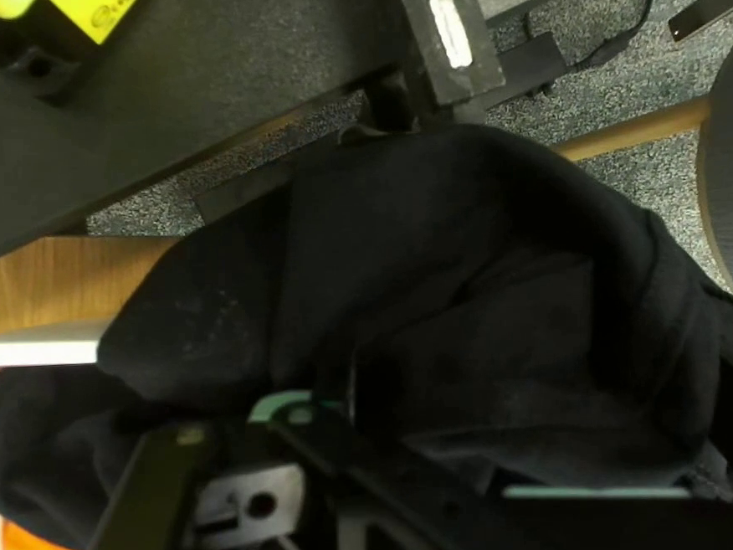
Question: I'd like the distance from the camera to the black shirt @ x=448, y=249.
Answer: about 15.0 cm

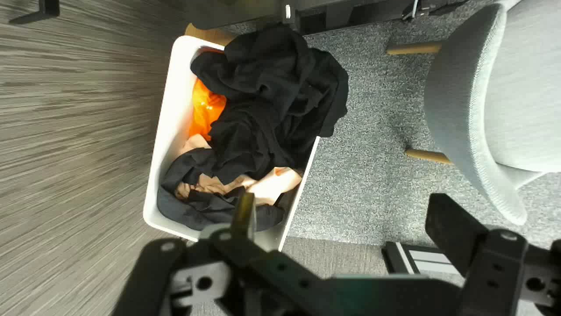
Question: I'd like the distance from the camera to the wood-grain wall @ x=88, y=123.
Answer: about 69.9 cm

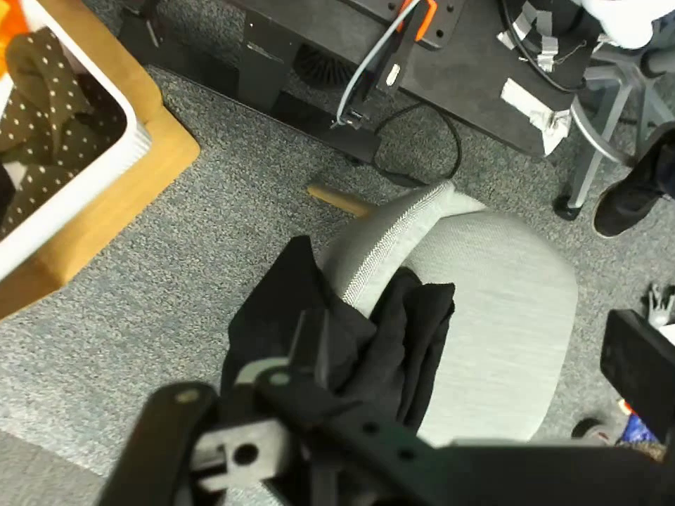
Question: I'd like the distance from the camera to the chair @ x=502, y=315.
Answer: about 89.3 cm

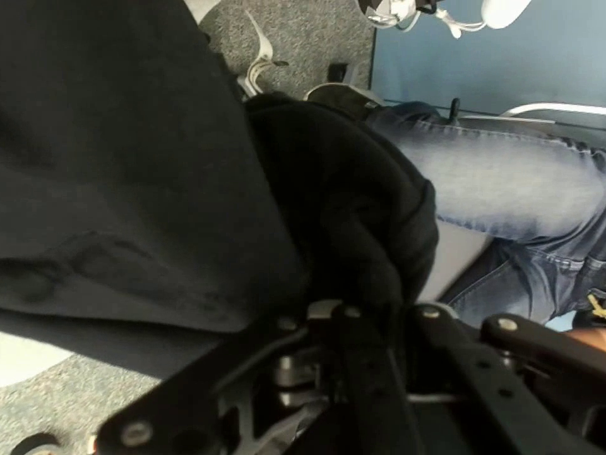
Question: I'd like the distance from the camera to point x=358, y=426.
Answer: about 7.8 cm

